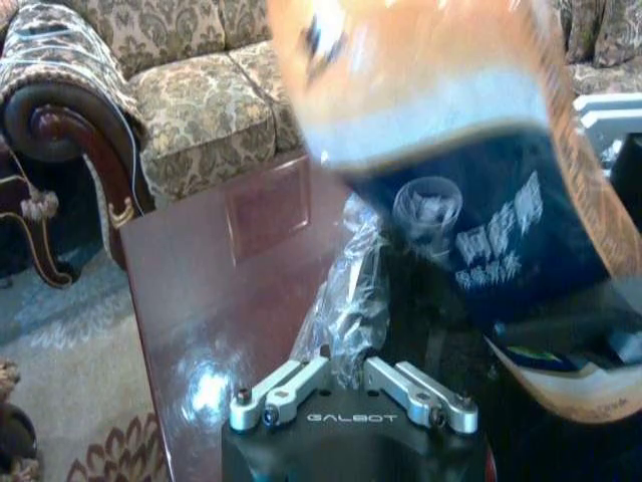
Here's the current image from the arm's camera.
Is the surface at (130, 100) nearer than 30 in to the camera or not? No
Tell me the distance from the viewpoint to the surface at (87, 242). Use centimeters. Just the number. 142.2
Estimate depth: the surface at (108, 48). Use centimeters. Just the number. 146.8
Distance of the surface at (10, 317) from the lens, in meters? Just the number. 1.291
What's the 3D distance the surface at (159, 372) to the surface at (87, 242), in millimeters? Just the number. 1091
